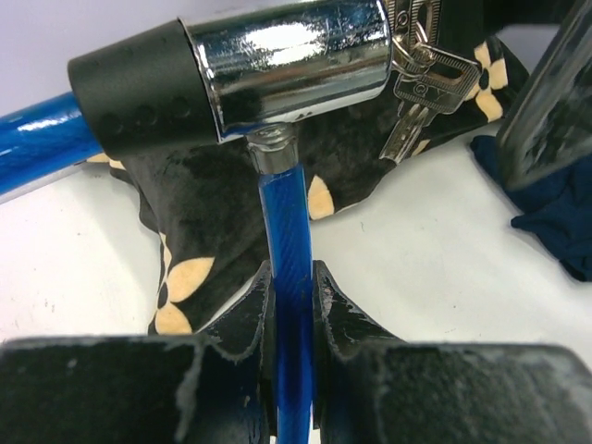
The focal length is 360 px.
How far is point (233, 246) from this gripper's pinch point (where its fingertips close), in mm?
282

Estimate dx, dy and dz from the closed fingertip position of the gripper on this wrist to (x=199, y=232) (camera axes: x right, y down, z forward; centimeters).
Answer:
(-11.1, -0.7, 25.0)

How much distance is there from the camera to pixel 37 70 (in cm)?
50.8

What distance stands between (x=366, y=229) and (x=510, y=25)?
1.242 ft

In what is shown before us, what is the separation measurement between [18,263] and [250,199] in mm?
367

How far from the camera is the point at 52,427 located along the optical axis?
29 millimetres

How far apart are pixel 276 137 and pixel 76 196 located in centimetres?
62.6

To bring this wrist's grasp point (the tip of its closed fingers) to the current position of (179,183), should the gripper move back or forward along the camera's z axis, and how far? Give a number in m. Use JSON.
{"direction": "forward", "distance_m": 0.251}

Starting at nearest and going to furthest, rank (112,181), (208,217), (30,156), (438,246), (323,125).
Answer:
1. (30,156)
2. (208,217)
3. (323,125)
4. (438,246)
5. (112,181)

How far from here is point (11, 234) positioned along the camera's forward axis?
21.38 inches

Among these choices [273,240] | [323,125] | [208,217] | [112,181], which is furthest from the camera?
[112,181]

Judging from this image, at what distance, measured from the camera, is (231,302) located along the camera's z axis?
1.454 ft

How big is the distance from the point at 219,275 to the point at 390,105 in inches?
11.85

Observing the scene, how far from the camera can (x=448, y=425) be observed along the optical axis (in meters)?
0.029

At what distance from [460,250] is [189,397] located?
0.500 m

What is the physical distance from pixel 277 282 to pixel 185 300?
0.336m

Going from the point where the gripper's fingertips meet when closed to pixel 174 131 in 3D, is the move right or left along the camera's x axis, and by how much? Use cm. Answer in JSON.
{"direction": "left", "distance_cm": 2.1}

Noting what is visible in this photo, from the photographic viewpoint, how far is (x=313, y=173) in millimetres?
451

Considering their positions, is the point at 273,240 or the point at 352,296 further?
the point at 352,296

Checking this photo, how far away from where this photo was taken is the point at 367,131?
455 mm

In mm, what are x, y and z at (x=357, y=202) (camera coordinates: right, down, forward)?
(75, -26, 489)

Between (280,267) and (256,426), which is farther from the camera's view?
(280,267)

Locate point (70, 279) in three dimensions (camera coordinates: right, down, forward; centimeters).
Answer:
(-31.5, 8.0, 48.7)

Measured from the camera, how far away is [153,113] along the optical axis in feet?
0.207

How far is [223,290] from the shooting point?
43.3cm

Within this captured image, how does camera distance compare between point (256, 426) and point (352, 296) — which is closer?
point (256, 426)

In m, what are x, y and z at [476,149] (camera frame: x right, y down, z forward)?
(0.285, -0.117, 0.584)
